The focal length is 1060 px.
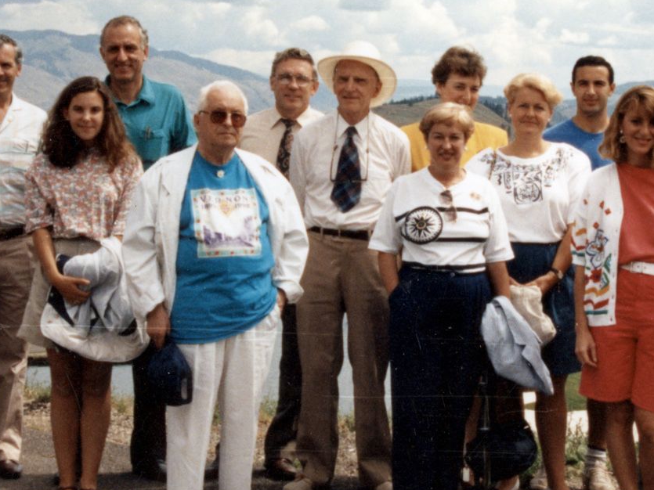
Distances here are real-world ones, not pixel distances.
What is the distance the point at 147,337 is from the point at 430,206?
146cm

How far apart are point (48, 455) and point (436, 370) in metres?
2.72

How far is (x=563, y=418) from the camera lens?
5.36m

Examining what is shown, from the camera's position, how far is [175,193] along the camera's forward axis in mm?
4857

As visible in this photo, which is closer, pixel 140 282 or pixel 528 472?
pixel 140 282

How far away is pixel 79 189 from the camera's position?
16.9 ft

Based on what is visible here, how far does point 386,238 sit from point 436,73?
1211 mm

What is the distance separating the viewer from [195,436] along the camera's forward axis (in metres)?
4.99

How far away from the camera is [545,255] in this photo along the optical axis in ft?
17.4

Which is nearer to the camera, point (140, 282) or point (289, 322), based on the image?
point (140, 282)

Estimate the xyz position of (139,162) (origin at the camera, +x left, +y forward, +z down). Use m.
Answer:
(0.93, 5.31, -0.41)

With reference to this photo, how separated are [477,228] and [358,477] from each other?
1.79m

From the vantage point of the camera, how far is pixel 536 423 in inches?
212

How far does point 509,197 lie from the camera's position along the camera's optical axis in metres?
5.27

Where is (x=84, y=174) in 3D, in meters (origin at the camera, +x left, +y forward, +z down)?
(1.17, 5.16, -0.34)

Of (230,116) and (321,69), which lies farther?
(321,69)

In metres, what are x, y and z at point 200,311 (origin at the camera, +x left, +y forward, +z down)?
(0.57, 4.90, 0.30)

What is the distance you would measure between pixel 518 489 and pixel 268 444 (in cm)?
143

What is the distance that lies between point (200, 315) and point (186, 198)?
54 cm

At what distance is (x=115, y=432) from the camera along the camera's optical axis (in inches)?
287

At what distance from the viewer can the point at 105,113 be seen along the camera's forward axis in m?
5.17
